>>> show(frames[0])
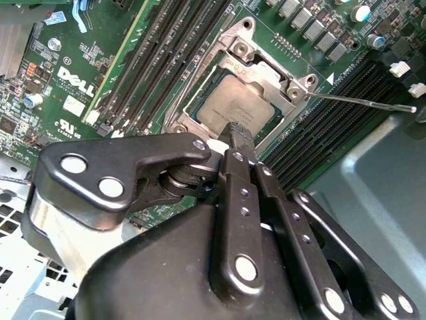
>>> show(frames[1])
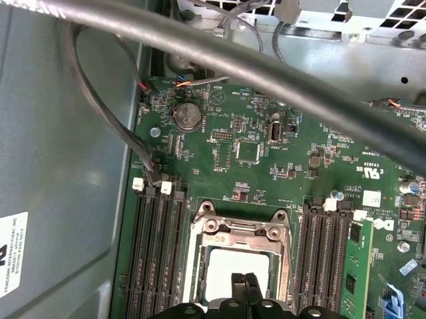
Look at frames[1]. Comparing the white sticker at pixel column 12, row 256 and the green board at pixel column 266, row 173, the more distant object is the green board.
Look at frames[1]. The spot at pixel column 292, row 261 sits 192 mm from the camera.
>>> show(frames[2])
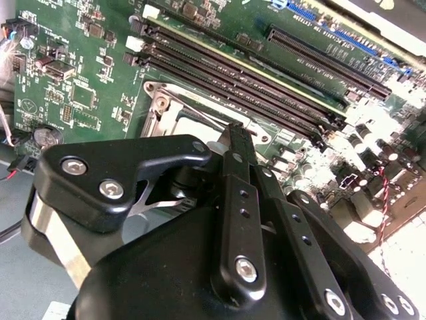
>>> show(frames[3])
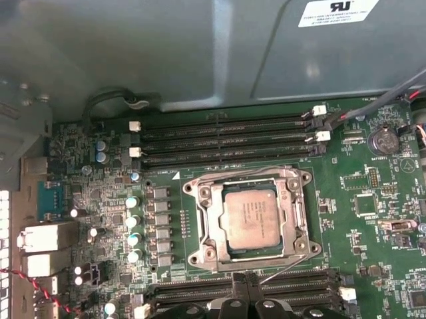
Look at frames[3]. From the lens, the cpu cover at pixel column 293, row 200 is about 204 mm away.
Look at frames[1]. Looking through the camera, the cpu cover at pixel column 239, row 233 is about 189 mm away.
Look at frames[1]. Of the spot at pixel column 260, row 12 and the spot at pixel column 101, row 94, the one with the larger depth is the spot at pixel column 260, row 12.
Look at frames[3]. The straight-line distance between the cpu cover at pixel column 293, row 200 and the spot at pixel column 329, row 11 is 132 mm.
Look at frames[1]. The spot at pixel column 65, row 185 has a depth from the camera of 123 mm.
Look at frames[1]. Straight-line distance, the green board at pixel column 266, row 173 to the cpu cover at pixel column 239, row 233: 48 mm.
